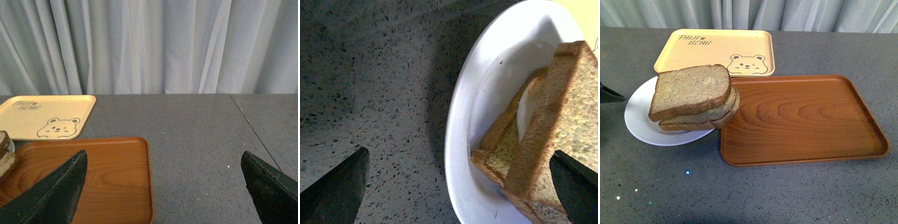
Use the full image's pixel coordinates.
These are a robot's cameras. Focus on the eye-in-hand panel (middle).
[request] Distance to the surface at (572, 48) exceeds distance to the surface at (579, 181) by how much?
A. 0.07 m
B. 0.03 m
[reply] A
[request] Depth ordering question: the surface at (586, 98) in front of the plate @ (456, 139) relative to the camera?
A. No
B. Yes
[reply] A
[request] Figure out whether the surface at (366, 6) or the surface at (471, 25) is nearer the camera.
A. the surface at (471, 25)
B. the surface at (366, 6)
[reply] B
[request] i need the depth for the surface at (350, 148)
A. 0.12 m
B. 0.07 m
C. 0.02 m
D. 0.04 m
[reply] A
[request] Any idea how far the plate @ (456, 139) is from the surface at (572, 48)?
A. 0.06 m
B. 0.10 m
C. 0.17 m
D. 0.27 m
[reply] B
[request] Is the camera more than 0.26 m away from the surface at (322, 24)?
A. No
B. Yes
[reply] A
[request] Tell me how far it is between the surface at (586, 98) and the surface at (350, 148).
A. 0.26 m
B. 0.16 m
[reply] B
